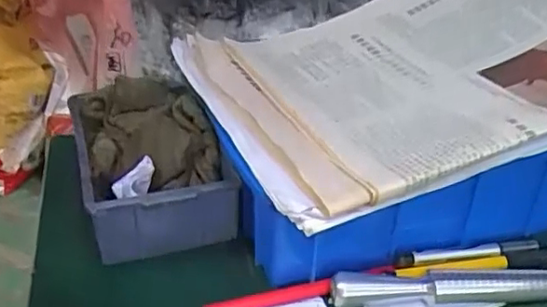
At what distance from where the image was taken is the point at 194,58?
0.441 metres

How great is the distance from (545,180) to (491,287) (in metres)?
0.082

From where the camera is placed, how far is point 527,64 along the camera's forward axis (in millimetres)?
400

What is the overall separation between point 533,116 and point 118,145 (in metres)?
0.275

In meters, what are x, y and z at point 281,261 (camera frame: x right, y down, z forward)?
(0.005, 0.069, 0.378)

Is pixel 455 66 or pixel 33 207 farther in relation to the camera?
pixel 33 207

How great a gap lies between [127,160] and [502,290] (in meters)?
0.267

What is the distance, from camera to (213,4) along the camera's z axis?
2489mm

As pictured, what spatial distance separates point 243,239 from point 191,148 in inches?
2.99

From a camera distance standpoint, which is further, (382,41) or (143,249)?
(382,41)

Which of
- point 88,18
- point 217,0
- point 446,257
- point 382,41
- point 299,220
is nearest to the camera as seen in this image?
point 299,220

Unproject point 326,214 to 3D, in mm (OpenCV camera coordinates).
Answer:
(26, 30, 294)

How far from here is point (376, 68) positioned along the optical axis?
41.7 centimetres

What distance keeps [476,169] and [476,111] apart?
0.045 metres

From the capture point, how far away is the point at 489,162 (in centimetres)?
32.8

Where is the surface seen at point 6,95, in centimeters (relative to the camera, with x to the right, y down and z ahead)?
(-75.0, -16.2, 174.9)

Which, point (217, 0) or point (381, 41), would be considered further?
point (217, 0)

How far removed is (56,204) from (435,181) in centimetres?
30.0

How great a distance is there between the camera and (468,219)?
1.279 feet

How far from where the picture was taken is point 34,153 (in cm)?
185.2

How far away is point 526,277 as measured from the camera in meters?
0.366

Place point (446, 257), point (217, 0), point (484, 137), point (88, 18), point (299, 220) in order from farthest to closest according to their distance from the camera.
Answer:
point (217, 0), point (88, 18), point (446, 257), point (484, 137), point (299, 220)

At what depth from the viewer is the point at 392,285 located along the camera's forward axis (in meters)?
0.358
